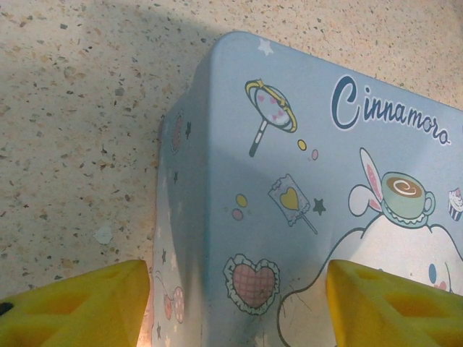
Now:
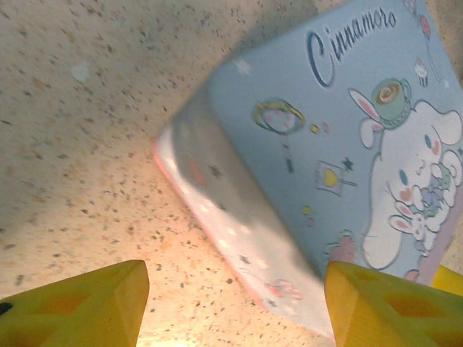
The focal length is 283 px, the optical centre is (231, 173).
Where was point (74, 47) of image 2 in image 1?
[93, 210]
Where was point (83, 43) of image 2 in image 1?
[101, 203]
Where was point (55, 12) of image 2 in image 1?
[70, 182]
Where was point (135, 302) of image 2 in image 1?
on the gripper
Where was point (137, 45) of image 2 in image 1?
[153, 183]
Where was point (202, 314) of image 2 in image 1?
out of view
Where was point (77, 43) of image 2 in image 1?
[95, 204]
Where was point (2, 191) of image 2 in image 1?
out of view
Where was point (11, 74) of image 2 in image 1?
[40, 263]
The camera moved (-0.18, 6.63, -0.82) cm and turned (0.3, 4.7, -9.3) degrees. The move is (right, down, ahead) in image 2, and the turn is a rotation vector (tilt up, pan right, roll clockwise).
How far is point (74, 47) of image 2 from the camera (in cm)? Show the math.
Same point in image 1: (93, 210)
Lens distortion: small
Without the rotation = (93, 210) rotated by (-0.3, -4.7, 9.3) degrees = (58, 187)
Disparity in y = 187 − 47 = 140 px
Pixels from centre = 187 − 173 = 14 px
Depth = (focal length × move down − pixels from centre × move ahead) / disparity = (283 × 6.63 − 14 × (-0.82)) / 140 = (1876.29 − (-11.48)) / 140 = 1887.77 / 140 = 13.5 cm
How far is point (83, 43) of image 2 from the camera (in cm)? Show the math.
Same point in image 1: (101, 203)
Lens distortion: small
Without the rotation = (101, 203) rotated by (-0.3, -4.7, 9.3) degrees = (68, 182)
Disparity in y = 182 − 43 = 139 px
Pixels from centre = 182 − 173 = 9 px
Depth = (focal length × move down − pixels from centre × move ahead) / disparity = (283 × 6.63 − 9 × (-0.82)) / 139 = (1876.29 − (-7.38)) / 139 = 1883.67 / 139 = 13.6 cm
